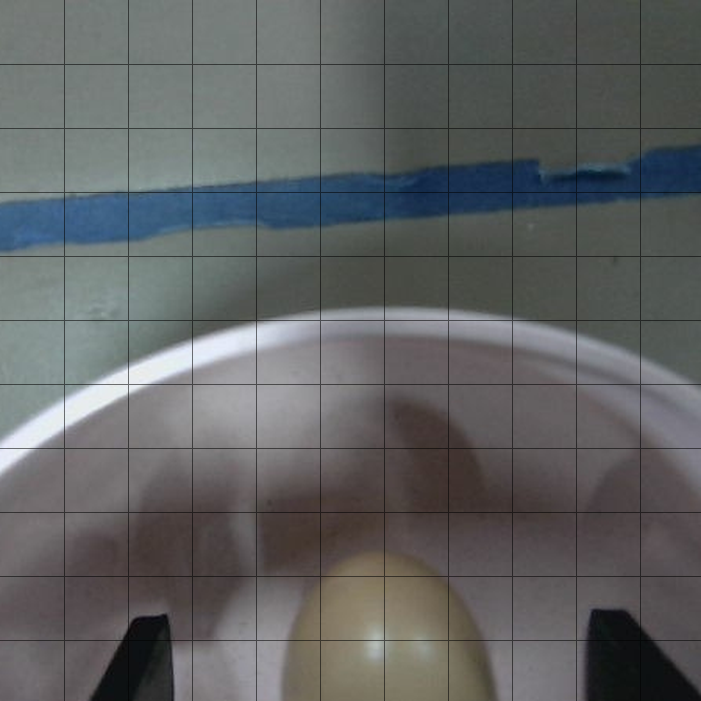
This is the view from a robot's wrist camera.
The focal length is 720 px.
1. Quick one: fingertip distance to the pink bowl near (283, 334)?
2.8 inches.
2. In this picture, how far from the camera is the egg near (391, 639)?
6.0 inches.
